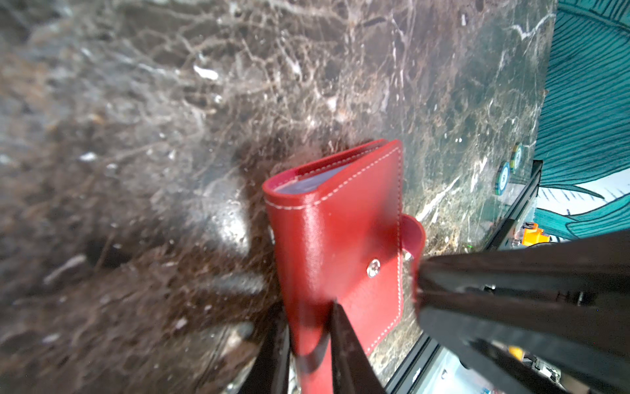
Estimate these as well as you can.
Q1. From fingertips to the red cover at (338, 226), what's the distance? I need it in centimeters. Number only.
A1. 4.3

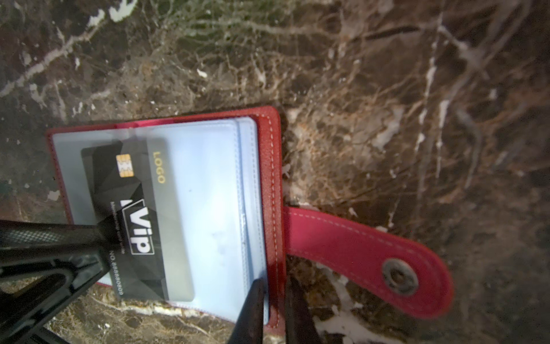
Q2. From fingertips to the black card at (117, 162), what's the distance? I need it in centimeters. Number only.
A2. 10.1

